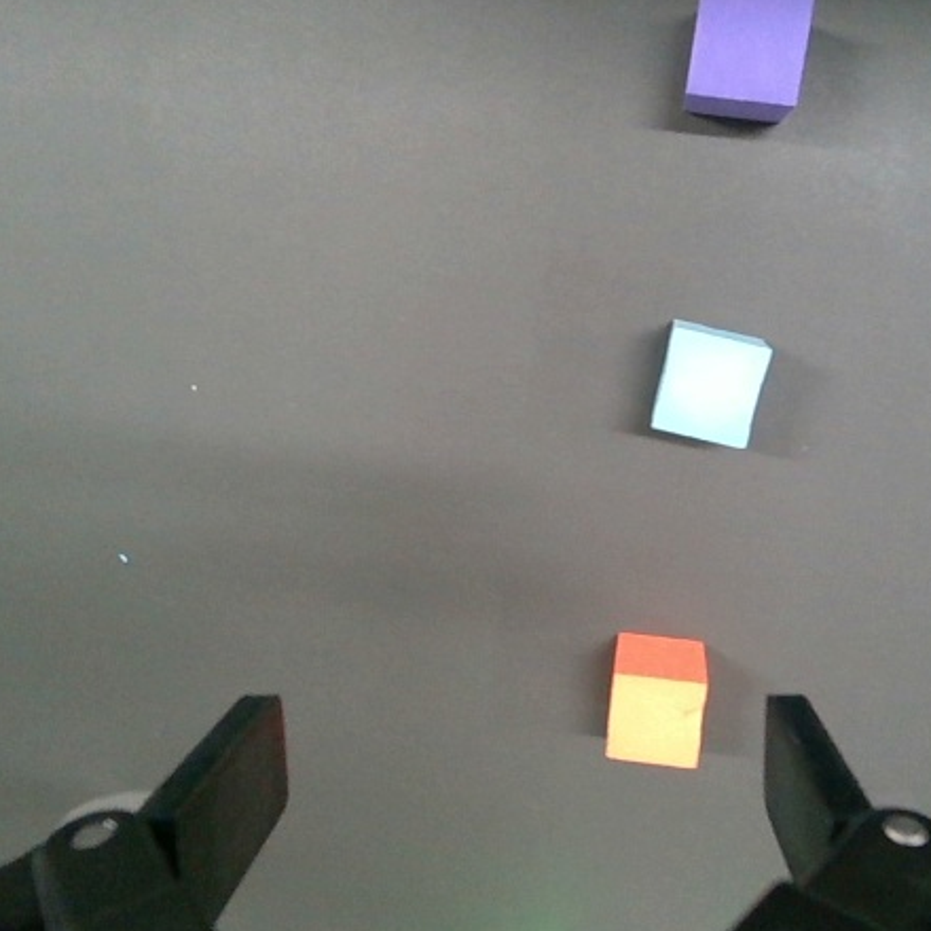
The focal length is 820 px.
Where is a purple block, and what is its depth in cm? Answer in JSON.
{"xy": [752, 34], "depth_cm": 44.2}
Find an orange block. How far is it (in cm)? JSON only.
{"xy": [656, 705], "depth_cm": 53.1}
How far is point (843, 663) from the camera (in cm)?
57.1
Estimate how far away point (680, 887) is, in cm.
62.1
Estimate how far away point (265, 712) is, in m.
0.145
